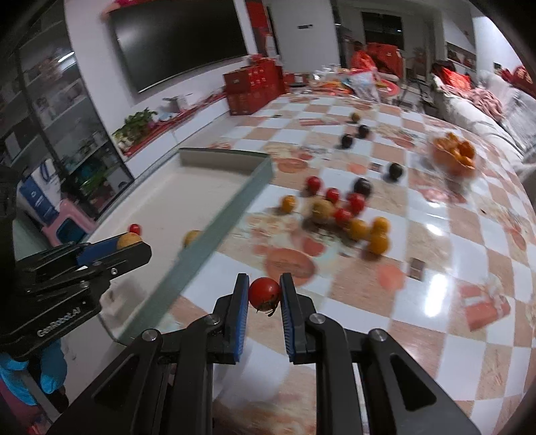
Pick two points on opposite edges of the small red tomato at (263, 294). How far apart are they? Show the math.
True size ≈ 2.0 cm
Endpoints: (257, 310), (271, 278)
Size in the image = sqrt((271 - 257)^2 + (310 - 278)^2) = 35 px
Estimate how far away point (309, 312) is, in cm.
8.3
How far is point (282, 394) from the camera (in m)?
0.119
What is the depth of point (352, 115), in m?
0.377
